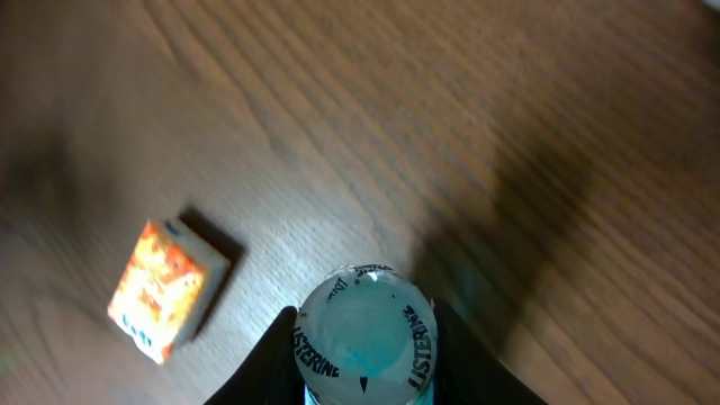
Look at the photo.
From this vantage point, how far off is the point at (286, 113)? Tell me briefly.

About 214mm from the camera.

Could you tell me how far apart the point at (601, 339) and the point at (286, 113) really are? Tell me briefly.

They're about 207mm apart.

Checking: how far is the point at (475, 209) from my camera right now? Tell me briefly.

The depth is 192mm.

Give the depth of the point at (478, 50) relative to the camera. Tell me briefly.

Its depth is about 185mm.

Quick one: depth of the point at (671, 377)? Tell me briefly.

Estimated at 176mm.

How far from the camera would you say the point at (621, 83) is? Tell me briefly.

Maybe 171mm.

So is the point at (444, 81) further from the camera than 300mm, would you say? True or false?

False

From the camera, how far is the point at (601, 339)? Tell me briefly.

About 182mm.

